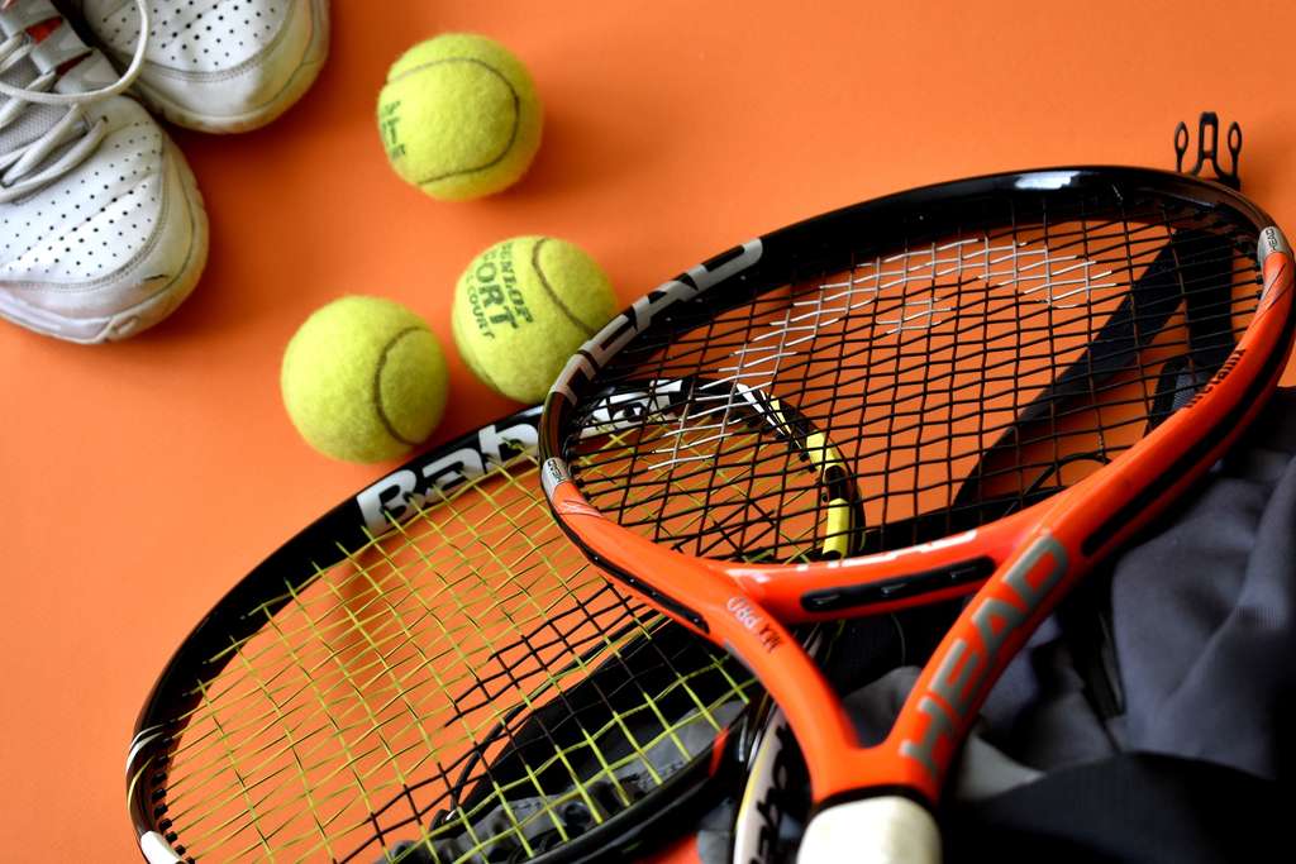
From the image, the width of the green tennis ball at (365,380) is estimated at 6.7 centimetres.
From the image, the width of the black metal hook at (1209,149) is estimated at 3.0 centimetres.
